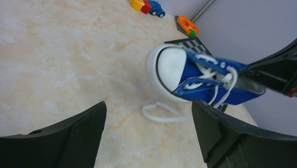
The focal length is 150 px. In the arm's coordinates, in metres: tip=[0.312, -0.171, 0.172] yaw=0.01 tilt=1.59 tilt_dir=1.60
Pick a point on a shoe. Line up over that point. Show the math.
Shoe: at (196, 75)
Spot straight below the gripper: (99, 149)
Offset right in the picture ≈ 0.089 m
Offset up in the picture ≈ 0.091 m
Picture right, in the arm's axes = (cos(yaw), sin(yaw)) = (cos(0.01), sin(0.01)) = (1.000, 0.010)
Picture up, in the arm's axes = (-sin(yaw), cos(yaw)) = (-0.010, 1.000)
Move = offset right × picture right + offset up × picture up = 0.089 × (1.000, 0.010) + 0.091 × (-0.010, 1.000) = (0.088, 0.092) m
New position = tip + move = (0.312, -0.171) + (0.088, 0.092) = (0.400, -0.079) m
Distance to move = √(0.088² + 0.092²) = 0.127 m
Lined up before moving (within 0.02 m)? 0.127 ≥ 0.02, so no
